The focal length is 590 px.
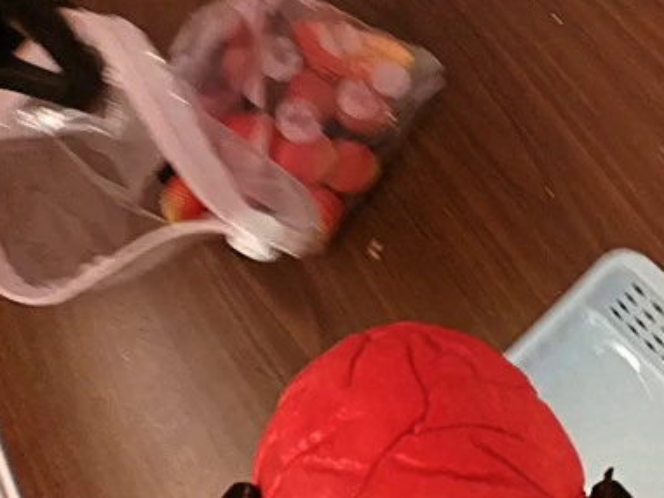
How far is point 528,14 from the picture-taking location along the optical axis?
0.413 m

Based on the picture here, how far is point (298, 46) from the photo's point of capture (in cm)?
38.9

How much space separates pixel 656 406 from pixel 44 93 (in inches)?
14.12

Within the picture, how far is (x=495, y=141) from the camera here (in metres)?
0.388

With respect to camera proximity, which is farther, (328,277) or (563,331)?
(328,277)

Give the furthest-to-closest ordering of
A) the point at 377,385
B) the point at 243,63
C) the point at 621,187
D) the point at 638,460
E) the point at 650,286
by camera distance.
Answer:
the point at 243,63
the point at 621,187
the point at 638,460
the point at 650,286
the point at 377,385

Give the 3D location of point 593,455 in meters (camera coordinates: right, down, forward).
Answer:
(0.151, 0.126, 0.313)

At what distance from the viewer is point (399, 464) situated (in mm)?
73

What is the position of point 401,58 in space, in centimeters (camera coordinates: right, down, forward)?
(4.8, -13.4, 40.1)

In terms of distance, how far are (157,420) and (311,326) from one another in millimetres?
127

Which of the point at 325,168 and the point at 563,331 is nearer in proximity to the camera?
the point at 563,331

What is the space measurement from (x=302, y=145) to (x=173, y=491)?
246 mm

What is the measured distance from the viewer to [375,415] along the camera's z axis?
0.080 meters

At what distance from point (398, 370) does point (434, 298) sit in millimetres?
287

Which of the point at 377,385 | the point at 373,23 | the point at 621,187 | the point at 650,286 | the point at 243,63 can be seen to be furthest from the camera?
the point at 373,23

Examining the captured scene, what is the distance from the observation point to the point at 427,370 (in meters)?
0.086

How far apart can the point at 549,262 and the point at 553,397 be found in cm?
8.6

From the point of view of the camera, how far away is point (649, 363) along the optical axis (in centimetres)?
31.7

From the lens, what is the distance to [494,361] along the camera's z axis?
9.0 cm

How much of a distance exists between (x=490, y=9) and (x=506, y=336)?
0.252m

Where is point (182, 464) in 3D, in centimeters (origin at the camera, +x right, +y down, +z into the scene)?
(-10.3, 14.3, 37.2)

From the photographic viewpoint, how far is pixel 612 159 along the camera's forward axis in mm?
365

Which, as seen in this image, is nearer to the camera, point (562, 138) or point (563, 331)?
point (563, 331)
